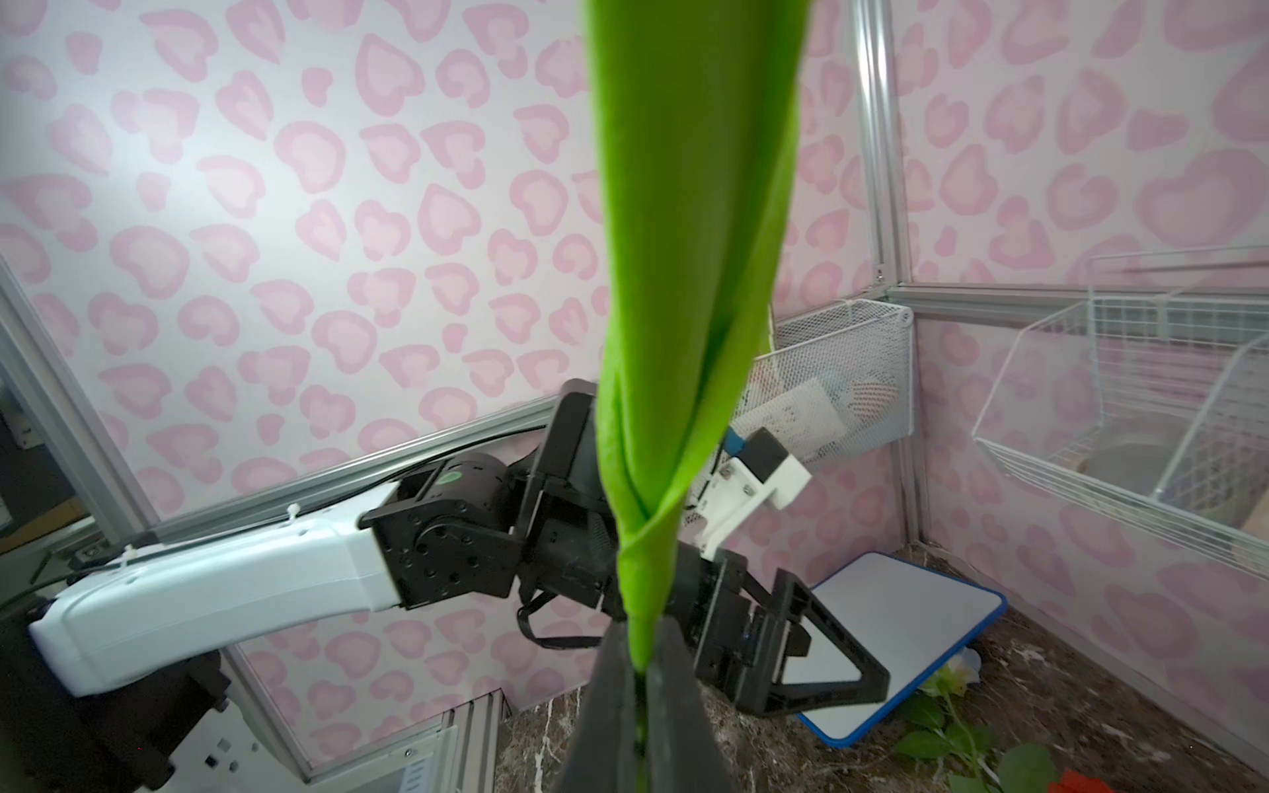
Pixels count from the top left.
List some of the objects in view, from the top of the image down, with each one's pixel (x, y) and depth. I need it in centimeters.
white wire basket: [836, 382]; 59.2 cm
white board: [912, 618]; 57.5 cm
artificial flower: [963, 669]; 50.5 cm

